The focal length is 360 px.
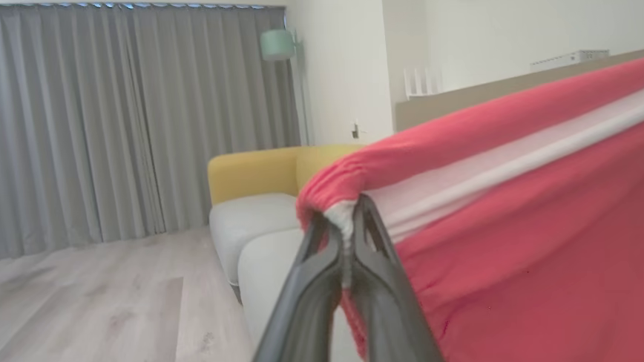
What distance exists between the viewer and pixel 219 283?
2.024 m

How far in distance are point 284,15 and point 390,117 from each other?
7.368 feet

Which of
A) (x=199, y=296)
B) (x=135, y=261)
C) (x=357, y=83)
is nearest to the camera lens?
(x=199, y=296)

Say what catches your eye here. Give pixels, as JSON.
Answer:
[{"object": "white band", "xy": [536, 150]}, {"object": "red garment", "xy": [596, 264]}]

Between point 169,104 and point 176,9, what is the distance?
86.7 cm

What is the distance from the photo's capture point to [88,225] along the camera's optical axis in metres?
3.219

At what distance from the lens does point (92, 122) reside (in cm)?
317.4

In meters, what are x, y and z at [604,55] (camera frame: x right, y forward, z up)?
(0.862, 1.034, 0.385)

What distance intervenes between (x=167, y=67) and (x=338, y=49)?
5.624 feet

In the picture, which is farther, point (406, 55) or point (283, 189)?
point (283, 189)

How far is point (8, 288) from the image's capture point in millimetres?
2299

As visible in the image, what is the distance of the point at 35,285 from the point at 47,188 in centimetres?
110.4

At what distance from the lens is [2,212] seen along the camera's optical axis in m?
3.022

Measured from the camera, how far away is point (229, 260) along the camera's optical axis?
5.620ft

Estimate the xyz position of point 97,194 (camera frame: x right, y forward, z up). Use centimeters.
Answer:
(-193.0, 321.4, -11.8)

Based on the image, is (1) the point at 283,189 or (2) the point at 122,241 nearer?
(1) the point at 283,189

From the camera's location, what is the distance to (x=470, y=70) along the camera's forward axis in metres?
1.706

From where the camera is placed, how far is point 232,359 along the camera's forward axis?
4.264 feet
